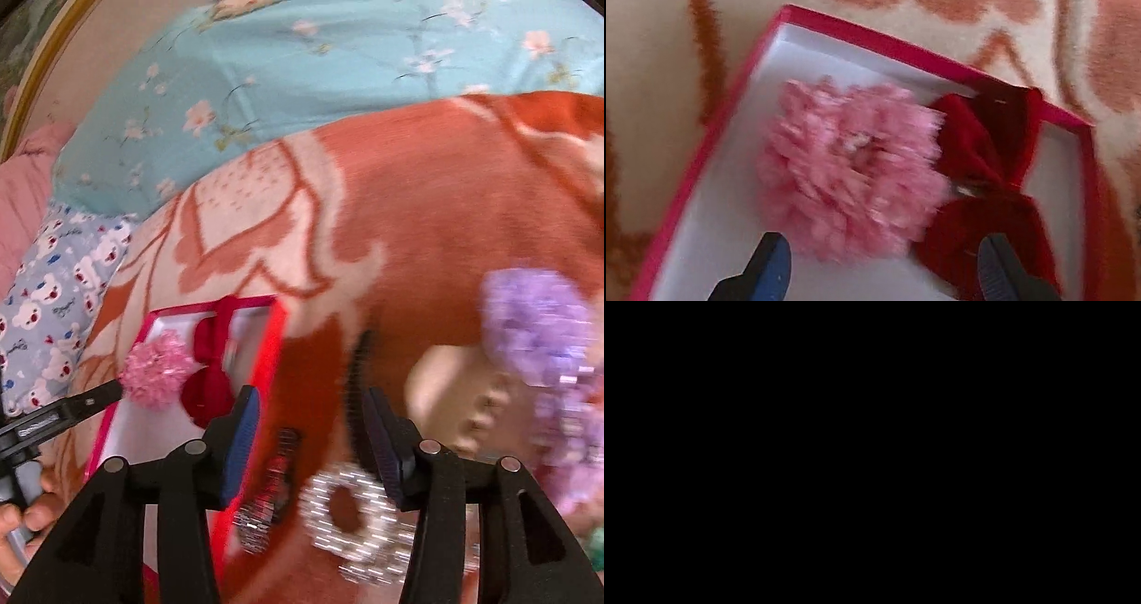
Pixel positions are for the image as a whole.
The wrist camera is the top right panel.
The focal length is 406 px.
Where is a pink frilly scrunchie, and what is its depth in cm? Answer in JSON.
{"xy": [851, 186], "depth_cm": 16.6}
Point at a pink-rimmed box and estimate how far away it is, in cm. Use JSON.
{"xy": [694, 179], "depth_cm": 16.0}
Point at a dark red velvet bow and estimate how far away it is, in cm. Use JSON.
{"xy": [989, 205], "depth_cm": 20.1}
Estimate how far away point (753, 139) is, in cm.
19.8
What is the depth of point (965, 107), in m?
0.225
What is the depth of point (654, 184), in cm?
17.6
